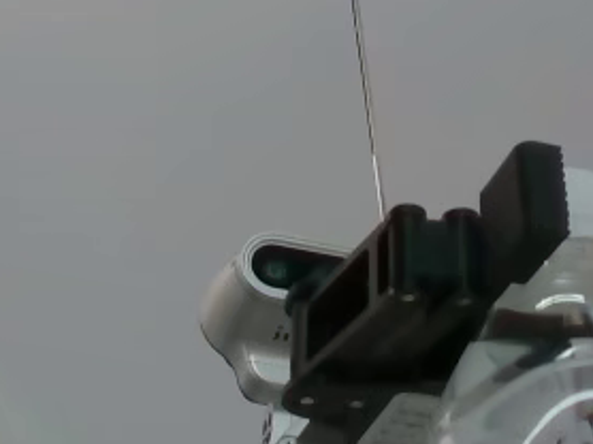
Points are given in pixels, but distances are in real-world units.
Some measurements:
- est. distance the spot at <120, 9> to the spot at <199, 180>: 116 millimeters
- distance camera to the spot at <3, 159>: 790 millimeters
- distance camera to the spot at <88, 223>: 794 millimeters
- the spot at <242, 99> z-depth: 804 millimeters
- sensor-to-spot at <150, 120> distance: 799 millimeters
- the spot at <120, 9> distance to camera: 800 millimeters
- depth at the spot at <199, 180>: 800 millimeters
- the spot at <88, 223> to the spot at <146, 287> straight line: 53 millimeters
